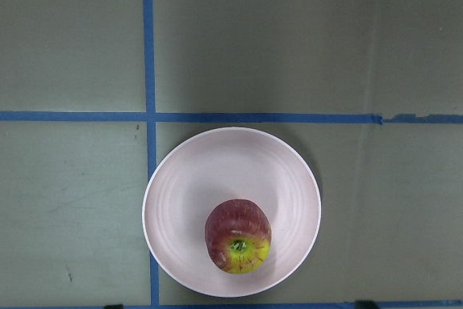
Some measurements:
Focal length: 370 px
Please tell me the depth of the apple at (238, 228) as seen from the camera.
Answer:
The apple at (238, 228) is at a depth of 37.2 centimetres.
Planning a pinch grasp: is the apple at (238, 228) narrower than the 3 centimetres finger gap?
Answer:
nope
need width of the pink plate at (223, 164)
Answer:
Measured across, the pink plate at (223, 164) comes to 19.9 centimetres.
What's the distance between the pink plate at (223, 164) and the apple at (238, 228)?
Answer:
The actual distance between the pink plate at (223, 164) and the apple at (238, 228) is close to 8.4 centimetres.
